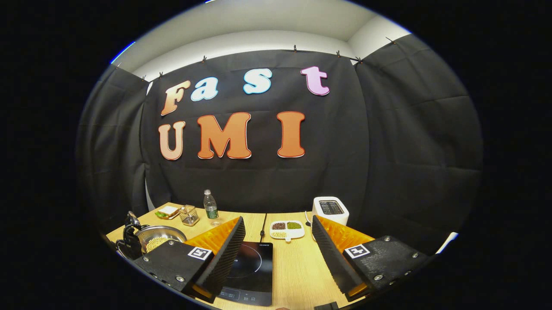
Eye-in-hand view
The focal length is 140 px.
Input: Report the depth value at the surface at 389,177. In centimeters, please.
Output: Around 63.5 centimeters.
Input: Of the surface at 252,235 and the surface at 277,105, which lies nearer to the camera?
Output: The surface at 252,235.
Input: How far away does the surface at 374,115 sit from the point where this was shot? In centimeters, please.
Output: Around 73.7 centimeters.
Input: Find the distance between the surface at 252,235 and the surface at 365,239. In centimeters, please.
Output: Around 58.2 centimeters.
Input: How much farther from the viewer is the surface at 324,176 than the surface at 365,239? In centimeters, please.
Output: Around 74.0 centimeters.
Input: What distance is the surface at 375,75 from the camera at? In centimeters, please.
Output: Around 63.1 centimeters.
